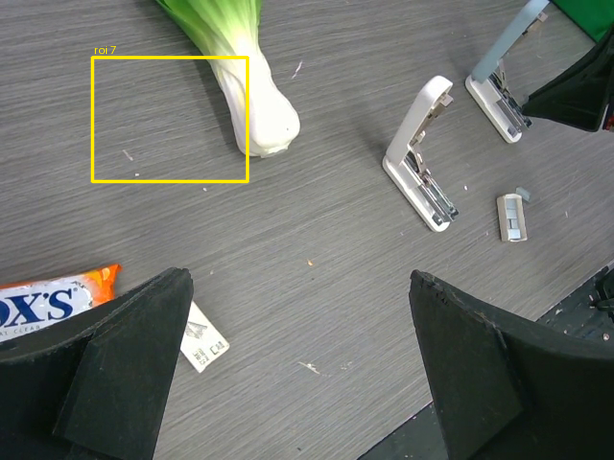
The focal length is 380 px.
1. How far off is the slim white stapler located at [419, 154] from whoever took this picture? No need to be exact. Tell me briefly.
Maybe 15 inches.
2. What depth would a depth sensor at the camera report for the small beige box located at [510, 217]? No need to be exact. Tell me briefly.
18 inches or so.
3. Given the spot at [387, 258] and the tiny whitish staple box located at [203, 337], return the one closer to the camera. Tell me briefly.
That would be the tiny whitish staple box located at [203, 337].
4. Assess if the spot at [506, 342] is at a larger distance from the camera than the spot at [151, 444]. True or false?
False
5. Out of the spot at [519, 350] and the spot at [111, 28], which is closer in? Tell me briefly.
Should be the spot at [519, 350].
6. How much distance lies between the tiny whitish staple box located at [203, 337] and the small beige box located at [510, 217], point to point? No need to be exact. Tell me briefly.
I get 15 inches.
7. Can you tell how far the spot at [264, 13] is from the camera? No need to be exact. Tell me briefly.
The depth is 15 inches.
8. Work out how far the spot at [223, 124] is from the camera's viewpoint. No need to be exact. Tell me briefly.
Approximately 14 inches.
